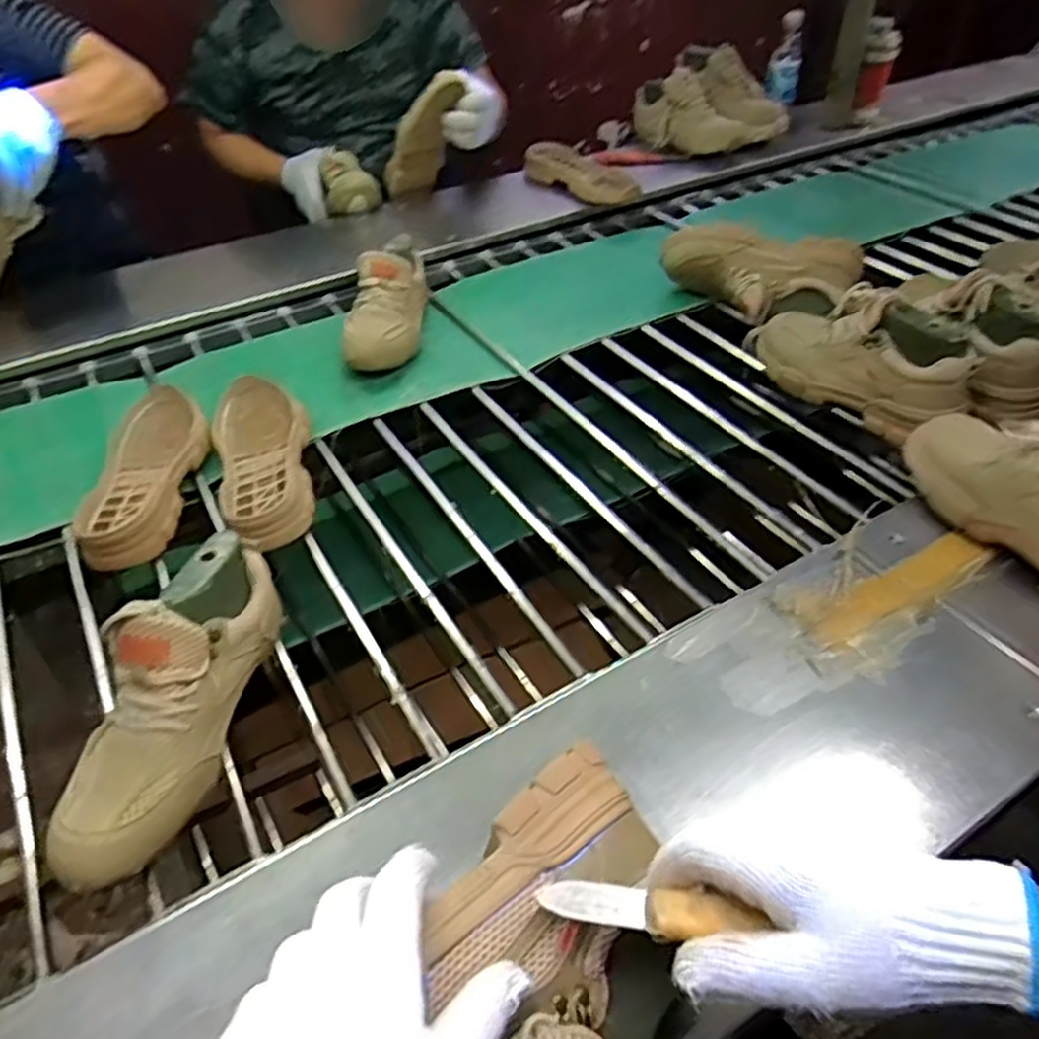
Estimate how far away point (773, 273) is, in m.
1.033
